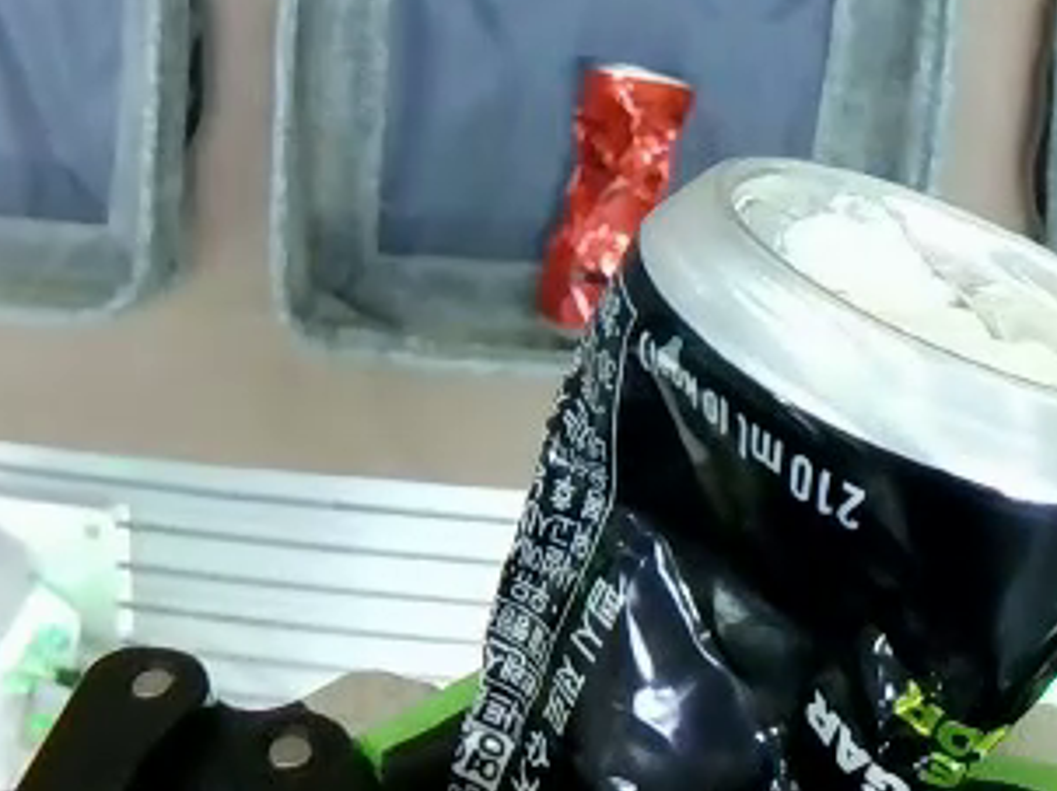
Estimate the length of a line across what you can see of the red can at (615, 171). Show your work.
Real size ≈ 12.0 cm
Edge pixels: (574, 331), (642, 70)
Size in the image = √((642 - 574)² + (331 - 70)²) = 270 px
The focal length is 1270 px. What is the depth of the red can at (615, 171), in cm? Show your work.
Distance = focal length · real size / size in the image = 1270 · 12.0 / 270 = 56.4 cm
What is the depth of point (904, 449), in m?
0.085
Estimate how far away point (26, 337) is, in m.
0.612
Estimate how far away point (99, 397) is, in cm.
62.0
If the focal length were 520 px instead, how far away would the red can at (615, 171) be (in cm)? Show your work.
Distance = focal length · real size / size in the image = 520 · 12.0 / 270 = 23.1 cm
